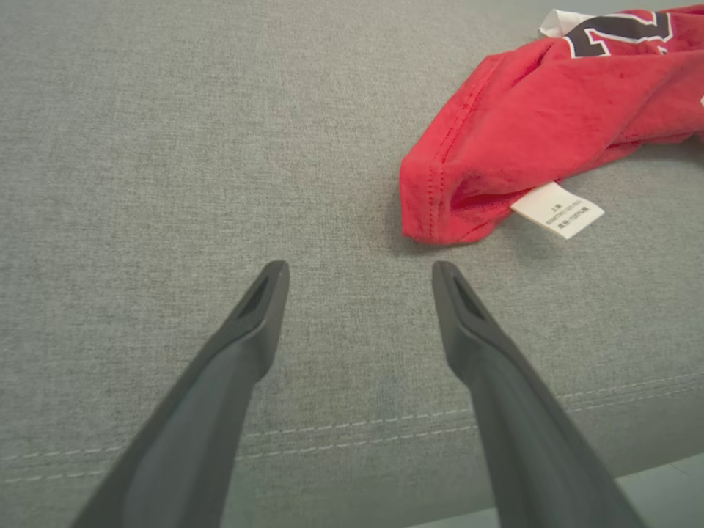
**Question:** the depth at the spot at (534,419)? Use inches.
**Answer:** 2.4 inches

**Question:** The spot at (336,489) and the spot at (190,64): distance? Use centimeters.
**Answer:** 22.6 centimeters

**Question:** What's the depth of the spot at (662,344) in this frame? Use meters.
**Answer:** 0.181 meters

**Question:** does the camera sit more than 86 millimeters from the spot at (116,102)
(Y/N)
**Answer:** Y

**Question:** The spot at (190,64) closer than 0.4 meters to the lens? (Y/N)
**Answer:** Y

